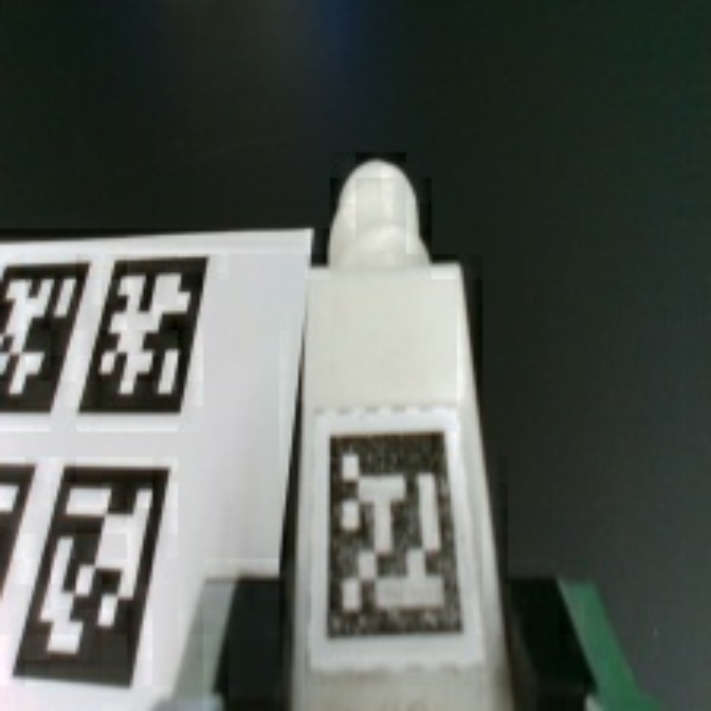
point <617, 623> z distance from camera: 164 mm.
estimated depth of point <496, 236>: 221 mm.
point <252, 141> distance from lens: 261 mm.
